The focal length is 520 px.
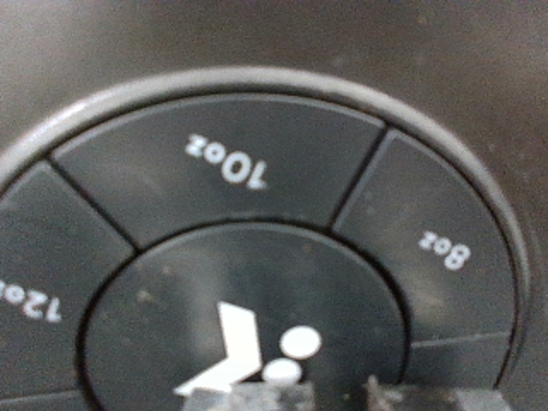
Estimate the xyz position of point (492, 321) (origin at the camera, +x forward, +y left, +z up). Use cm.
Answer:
(6.4, -2.6, -1.4)

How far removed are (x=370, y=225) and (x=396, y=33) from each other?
0.77 inches

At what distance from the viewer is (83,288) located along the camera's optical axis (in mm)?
56

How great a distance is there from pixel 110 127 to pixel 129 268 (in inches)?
0.61

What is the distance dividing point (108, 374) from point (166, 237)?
20mm

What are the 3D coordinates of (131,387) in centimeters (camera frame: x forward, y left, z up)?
(6.3, 1.8, -2.2)

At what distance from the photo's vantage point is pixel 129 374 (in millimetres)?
62

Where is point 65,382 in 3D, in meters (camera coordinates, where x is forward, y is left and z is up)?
(0.061, 0.025, -0.021)

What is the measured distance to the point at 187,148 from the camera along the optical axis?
50 millimetres

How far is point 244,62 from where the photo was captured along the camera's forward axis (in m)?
0.05

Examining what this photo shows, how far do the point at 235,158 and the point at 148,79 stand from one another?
0.035 feet

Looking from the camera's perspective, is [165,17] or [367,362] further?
[367,362]

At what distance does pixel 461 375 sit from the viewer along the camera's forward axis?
6.8cm

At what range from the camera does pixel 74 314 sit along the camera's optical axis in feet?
0.19

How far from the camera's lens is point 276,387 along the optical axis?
63 mm

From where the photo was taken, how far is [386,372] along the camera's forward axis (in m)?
0.07

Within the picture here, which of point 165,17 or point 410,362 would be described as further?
point 410,362

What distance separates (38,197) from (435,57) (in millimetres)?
40

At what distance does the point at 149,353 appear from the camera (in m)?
0.06

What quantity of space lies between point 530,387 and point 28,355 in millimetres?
63
